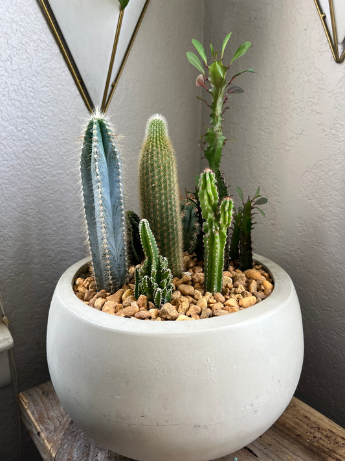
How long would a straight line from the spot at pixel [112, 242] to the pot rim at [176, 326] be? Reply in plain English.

Looks like 0.145 meters.

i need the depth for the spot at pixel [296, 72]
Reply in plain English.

I'd say 0.711 meters.

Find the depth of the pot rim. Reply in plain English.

Estimated at 0.510 meters.

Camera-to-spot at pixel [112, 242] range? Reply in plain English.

Close to 0.610 meters.

